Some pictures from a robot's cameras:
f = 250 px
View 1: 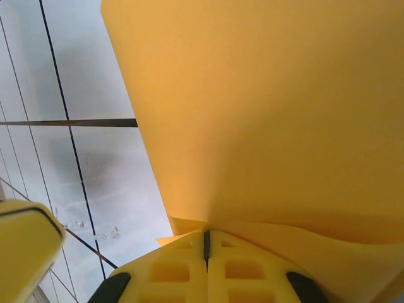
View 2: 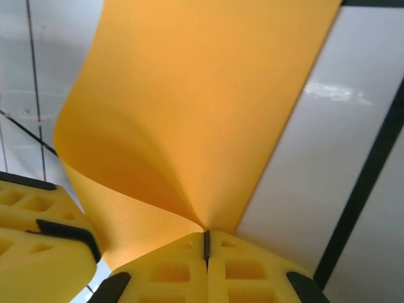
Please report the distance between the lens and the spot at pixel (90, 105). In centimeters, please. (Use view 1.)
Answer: about 13.7 cm
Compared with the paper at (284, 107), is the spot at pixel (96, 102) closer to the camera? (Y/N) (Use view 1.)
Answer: N
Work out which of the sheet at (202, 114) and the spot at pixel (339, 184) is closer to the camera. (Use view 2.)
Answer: the spot at pixel (339, 184)
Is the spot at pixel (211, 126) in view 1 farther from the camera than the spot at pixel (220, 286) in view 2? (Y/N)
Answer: Y
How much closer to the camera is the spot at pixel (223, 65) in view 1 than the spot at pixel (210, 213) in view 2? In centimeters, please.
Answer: 2.3 cm
